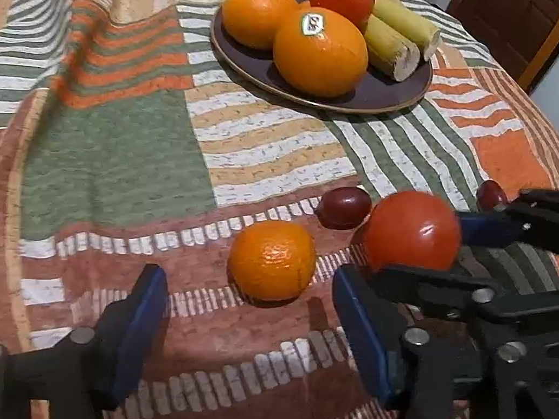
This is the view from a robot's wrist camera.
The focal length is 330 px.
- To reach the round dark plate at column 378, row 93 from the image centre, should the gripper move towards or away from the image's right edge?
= towards
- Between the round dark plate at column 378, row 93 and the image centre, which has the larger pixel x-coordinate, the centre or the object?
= the object
